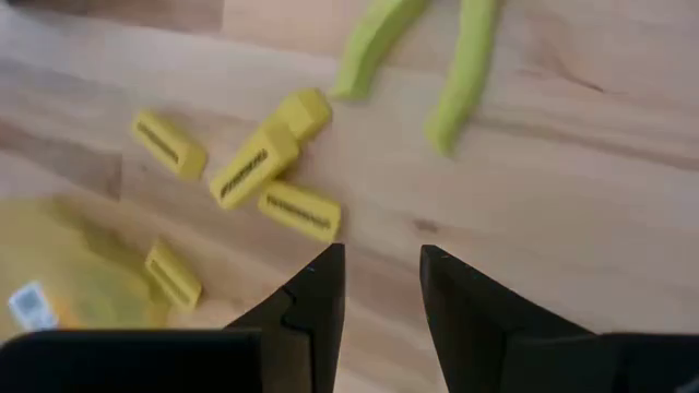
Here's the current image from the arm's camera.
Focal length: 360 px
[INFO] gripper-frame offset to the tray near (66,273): 9 inches left; 4 inches down; 5 inches forward
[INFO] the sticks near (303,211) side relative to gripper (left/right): left
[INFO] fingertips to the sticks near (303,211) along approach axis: 3 inches
